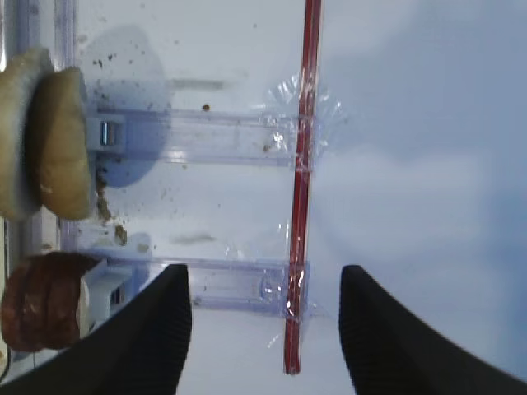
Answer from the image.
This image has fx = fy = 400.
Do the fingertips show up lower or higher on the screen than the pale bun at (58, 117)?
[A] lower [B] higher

A

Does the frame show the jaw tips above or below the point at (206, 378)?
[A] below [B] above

B

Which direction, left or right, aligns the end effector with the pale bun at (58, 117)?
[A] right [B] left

B

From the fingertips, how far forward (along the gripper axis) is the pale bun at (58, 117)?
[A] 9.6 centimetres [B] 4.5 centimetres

A

